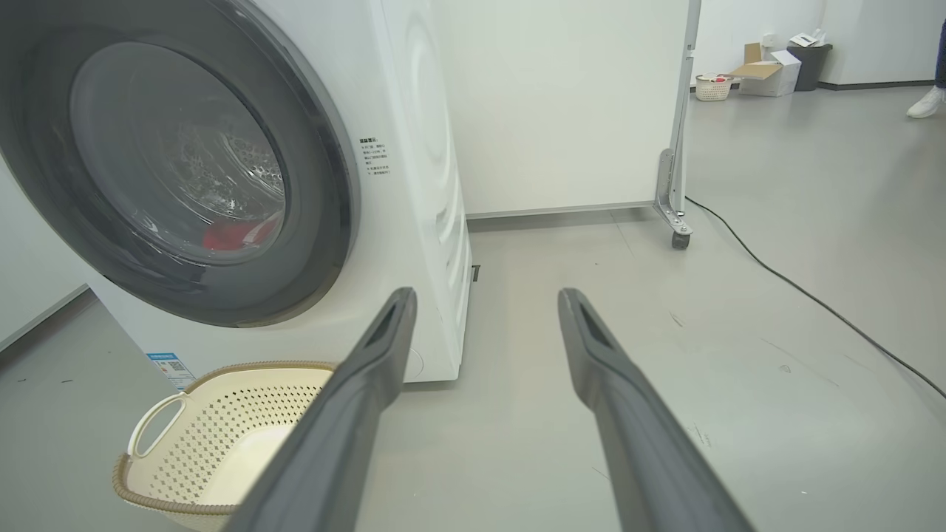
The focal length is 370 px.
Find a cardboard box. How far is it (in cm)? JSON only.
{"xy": [770, 76], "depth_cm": 205.5}
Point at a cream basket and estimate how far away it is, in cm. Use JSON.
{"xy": [188, 477], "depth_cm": 48.9}
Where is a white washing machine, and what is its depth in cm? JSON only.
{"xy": [251, 250], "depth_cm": 49.3}
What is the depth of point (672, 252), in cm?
90.9
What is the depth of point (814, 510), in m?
0.413
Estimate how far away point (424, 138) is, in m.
0.487
